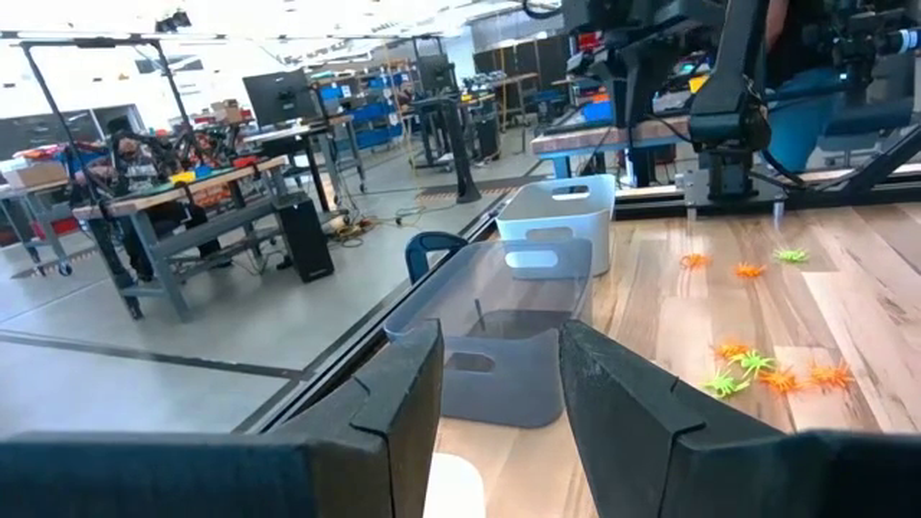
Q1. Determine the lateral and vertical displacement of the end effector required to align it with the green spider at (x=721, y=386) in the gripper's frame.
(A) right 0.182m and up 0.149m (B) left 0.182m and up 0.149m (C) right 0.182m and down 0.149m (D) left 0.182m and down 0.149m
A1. C

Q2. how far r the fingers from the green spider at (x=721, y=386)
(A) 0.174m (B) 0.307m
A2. B

